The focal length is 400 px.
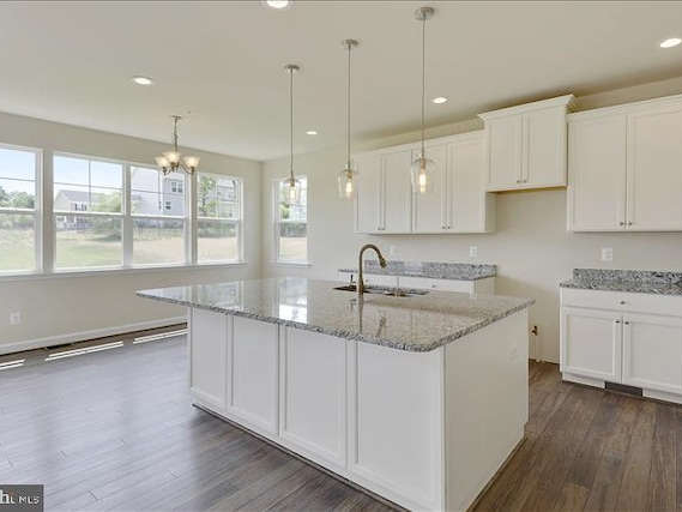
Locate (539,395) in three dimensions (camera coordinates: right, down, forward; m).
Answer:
(1.62, 1.13, 3.26)

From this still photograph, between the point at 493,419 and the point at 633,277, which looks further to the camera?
the point at 633,277

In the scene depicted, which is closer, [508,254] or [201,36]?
[201,36]

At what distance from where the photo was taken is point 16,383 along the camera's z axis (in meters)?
3.54

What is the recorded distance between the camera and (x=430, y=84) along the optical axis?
3.46 m

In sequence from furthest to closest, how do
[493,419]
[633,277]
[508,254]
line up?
[508,254] > [633,277] > [493,419]

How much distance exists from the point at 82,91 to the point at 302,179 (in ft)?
10.5

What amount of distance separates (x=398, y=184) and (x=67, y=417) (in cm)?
384

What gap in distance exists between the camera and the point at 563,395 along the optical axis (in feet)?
10.7

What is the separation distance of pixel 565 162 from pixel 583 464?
248 centimetres

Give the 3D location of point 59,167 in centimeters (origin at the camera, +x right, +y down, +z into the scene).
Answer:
(-335, -105, 480)

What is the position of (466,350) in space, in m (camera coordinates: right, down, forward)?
(0.59, 0.44, 1.87)

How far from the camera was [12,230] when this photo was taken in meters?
4.48

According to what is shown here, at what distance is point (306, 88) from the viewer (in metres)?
3.55

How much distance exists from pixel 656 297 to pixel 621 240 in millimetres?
744

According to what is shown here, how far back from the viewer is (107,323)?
205 inches

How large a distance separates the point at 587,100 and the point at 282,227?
465 centimetres

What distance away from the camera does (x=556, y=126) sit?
11.7 ft

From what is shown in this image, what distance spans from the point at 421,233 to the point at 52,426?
3762mm

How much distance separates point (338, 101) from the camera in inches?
153

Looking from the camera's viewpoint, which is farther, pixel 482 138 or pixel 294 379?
pixel 482 138

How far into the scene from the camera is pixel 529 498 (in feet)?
6.46

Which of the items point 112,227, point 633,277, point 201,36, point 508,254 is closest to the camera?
point 201,36
